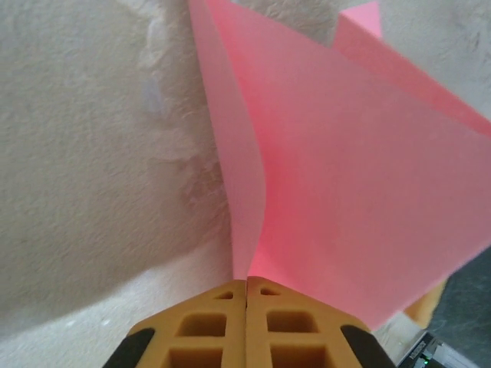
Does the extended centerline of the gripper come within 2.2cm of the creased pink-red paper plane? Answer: no
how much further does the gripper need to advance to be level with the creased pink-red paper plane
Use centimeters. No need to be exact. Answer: Approximately 2cm.
